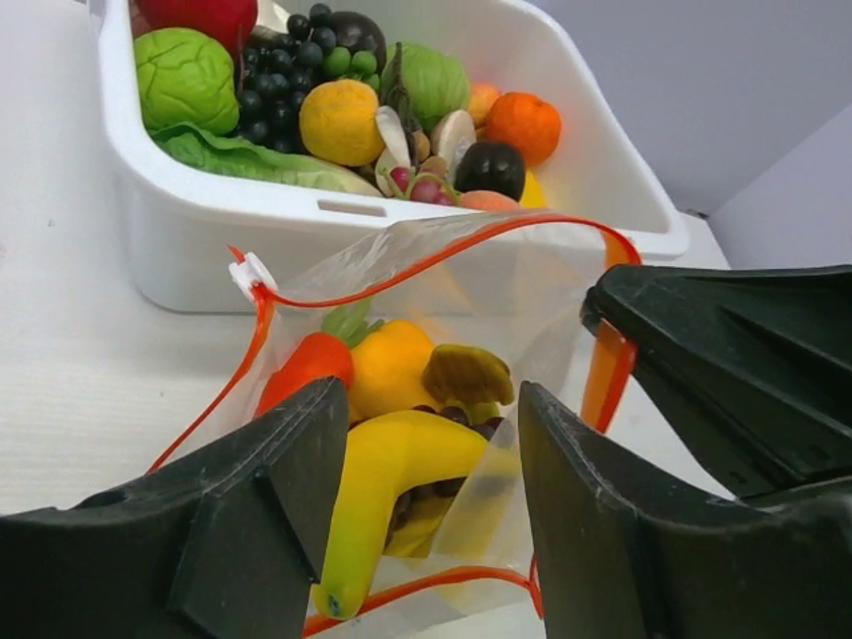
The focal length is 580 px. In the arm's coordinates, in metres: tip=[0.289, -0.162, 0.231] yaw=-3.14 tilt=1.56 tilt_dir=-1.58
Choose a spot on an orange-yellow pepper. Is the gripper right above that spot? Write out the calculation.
Orange-yellow pepper: pixel (389, 366)
Where the gripper would land: (230, 585)
Error right in the picture ~ 0.037 m
Error up in the picture ~ 0.092 m
Picture right, in the arm's axes = (cos(yaw), sin(yaw)) = (cos(-3.14), sin(-3.14)) = (-1.000, -0.002)
Picture up, in the arm's axes = (-sin(yaw), cos(yaw)) = (0.002, -1.000)
Move = error right * picture right + error up * picture up = 0.037 * (-1.000, -0.002) + 0.092 * (0.002, -1.000) = (-0.037, -0.092) m
Goal = tip + move = (0.289, -0.162) + (-0.037, -0.092) = (0.252, -0.254) m
Length of the move = sqrt((-0.037)**2 + (-0.092)**2) = 0.099 m
Lined up (within 0.02 m)? 0.099 >= 0.02, so no
